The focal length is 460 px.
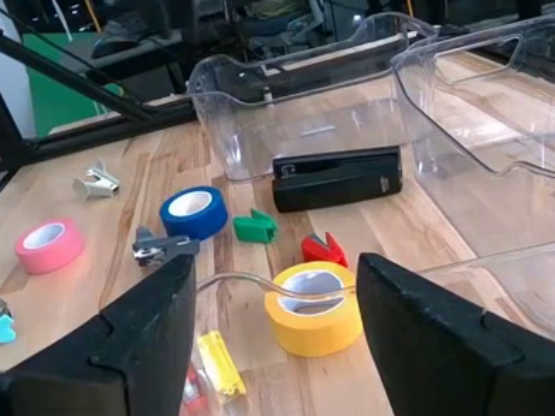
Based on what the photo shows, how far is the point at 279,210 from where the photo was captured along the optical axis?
0.42 meters

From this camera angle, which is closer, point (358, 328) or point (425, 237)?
point (358, 328)

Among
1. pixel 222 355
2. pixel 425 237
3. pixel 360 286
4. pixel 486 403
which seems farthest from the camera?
pixel 425 237

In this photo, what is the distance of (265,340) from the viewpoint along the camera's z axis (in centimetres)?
29.9

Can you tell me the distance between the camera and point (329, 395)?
0.841 feet

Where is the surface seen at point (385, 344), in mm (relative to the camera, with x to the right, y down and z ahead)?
(21, 27, 93)

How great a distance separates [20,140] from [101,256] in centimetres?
39.5

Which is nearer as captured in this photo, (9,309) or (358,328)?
(358,328)

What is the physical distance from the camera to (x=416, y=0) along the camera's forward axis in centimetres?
265.9

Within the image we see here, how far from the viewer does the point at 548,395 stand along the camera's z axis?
53 mm

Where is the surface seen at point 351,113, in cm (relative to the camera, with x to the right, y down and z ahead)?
(7.4, -9.5, 46.9)

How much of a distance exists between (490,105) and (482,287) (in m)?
0.30

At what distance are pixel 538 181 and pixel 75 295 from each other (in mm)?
394

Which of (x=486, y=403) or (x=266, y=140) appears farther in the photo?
(x=266, y=140)

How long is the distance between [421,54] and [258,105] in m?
0.15

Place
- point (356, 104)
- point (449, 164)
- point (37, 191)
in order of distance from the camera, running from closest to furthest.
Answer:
1. point (449, 164)
2. point (356, 104)
3. point (37, 191)

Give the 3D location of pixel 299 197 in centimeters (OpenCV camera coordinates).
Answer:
(1.9, -1.0, 41.3)

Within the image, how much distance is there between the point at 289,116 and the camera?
462mm

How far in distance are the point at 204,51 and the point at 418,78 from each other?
1.182ft

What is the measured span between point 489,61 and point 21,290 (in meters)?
0.64

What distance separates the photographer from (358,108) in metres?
0.47

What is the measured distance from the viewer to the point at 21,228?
51.9 centimetres

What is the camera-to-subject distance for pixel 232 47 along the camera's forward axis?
66.3 cm
